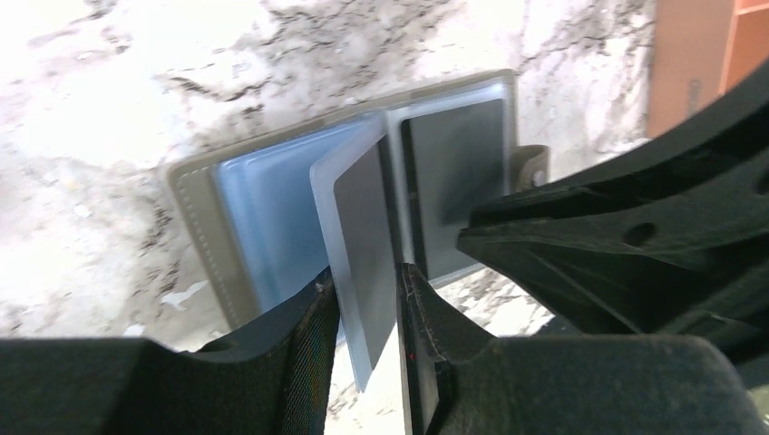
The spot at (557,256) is 70 mm above the counter.
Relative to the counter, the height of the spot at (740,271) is 123 mm.
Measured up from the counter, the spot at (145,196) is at 0 mm.
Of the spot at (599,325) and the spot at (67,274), the spot at (599,325) is higher.
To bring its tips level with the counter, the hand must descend 35 mm.
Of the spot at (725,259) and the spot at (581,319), the spot at (725,259) is higher.
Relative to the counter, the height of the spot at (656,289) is 101 mm.
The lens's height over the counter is 149 mm.
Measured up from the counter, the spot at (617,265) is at 89 mm.
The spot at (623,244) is 98 mm above the counter.
